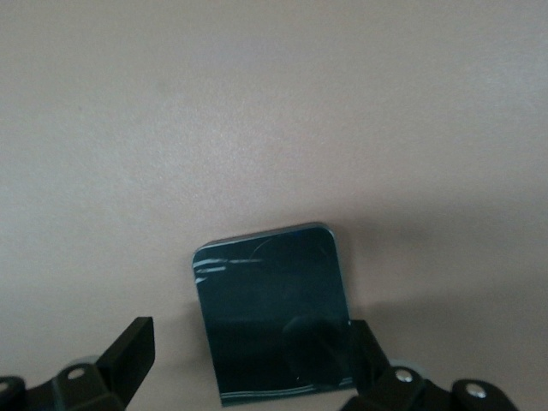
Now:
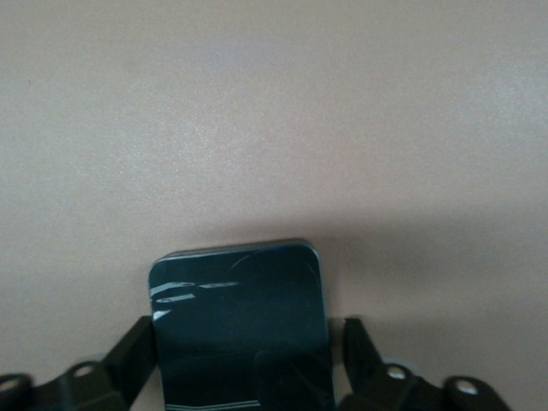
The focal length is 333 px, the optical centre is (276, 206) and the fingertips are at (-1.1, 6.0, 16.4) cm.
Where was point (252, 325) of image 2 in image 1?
[280, 300]
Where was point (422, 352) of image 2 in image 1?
[435, 333]
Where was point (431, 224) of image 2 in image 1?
[433, 202]
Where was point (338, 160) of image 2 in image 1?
[345, 152]
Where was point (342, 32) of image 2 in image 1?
[340, 40]
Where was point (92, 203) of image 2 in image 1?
[138, 205]
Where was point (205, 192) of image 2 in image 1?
[232, 188]
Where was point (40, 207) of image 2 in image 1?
[97, 212]
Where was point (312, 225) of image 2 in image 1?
[326, 210]
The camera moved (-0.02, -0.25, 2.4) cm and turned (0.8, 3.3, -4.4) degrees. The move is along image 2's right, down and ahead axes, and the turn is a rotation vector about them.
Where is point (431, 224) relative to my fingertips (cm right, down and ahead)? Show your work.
Match in image 1: (433, 202)
Lens distortion: small
With the camera's turn undone = (433, 202) rotated by (-0.8, -3.3, 4.4) degrees = (410, 218)
Disparity in x = 410 - 431 = -21 px
Pixels from centre = 410 - 276 = 134 px
Depth = (focal length · move right - pixels from centre · move ahead) / disparity = (333 · (-0.02) - 134 · 2.4) / (-21) = (-6.66 - 321.6) / (-21) = -328.26 / (-21) = 15.6 cm
Right of the camera = (x - centre x) · depth / focal length = (431 - 276) · 15.6 / 333 = 7.3 cm
Down from the camera = (y - centre y) · depth / focal length = (224 - 206) · 15.6 / 333 = 0.8 cm
Offset = (right, down, depth) - fingertips = (7.3, 0.8, 15.6) - (-1.1, 6.0, 16.4) = (8.4, -5.2, -0.8) cm
Between the fingers? no
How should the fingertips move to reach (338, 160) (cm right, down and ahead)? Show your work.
Match in image 1: (345, 152)
Lens distortion: small
With the camera's turn undone = (345, 152) rotated by (-0.8, -3.3, 4.4) degrees = (329, 162)
Disparity in x = 329 - 338 = -9 px, too small to triangulate
Estimated depth ≈ 15.0 cm
Right of the camera = (x - centre x) · depth / focal length = (338 - 276) · 15.0 / 333 = 2.8 cm
Down from the camera = (y - centre y) · depth / focal length = (160 - 206) · 15.0 / 333 = -2.1 cm
Offset = (right, down, depth) - fingertips = (2.8, -2.1, 15.0) - (-1.1, 6.0, 16.4) = (3.9, -8.1, -1.4) cm
Between the fingers? no
